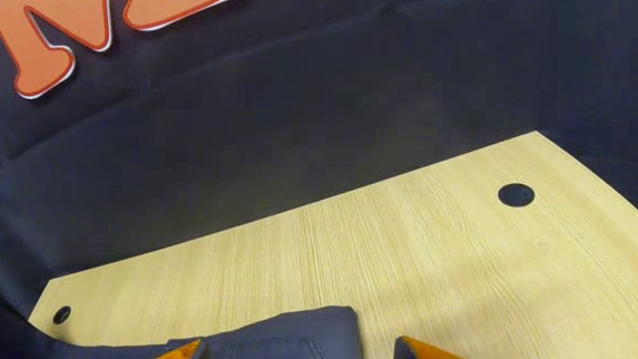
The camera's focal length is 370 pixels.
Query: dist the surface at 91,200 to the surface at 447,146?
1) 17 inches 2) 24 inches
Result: 2
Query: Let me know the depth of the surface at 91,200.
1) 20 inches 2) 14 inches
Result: 1
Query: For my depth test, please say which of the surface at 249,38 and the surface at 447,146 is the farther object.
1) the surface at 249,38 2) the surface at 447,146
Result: 2
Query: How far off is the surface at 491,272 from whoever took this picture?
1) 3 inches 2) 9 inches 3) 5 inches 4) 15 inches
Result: 4
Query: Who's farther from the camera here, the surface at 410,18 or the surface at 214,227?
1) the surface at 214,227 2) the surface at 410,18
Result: 1
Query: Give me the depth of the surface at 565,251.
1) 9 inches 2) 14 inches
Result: 2
